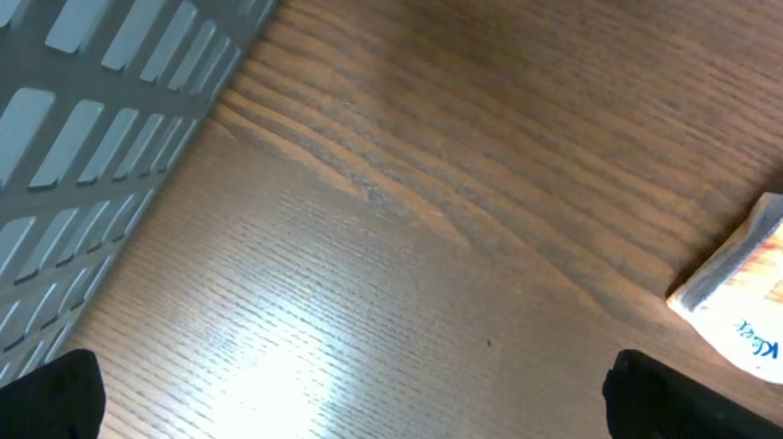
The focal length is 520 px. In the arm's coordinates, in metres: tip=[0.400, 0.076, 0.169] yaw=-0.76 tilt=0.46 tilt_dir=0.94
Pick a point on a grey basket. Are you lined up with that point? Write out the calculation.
Grey basket: at (47, 28)
Spot straight below the gripper: (366, 262)
Gap right in the picture ≈ -0.069 m
Gap up in the picture ≈ 0.071 m
Picture right, in the arm's axes = (cos(yaw), sin(yaw)) = (cos(-0.76), sin(-0.76)) = (0.725, -0.689)
Picture up, in the arm's axes = (-sin(yaw), cos(yaw)) = (0.689, 0.725)
Move = gap right × picture right + gap up × picture up = -0.069 × (0.725, -0.689) + 0.071 × (0.689, 0.725) = (-0.001, 0.099) m
Goal = tip + move = (0.400, 0.076) + (-0.001, 0.099) = (0.399, 0.175) m
Distance to move = √((-0.001)² + 0.099²) = 0.099 m
Lined up (within 0.02 m)? 0.099 ≥ 0.02, so no
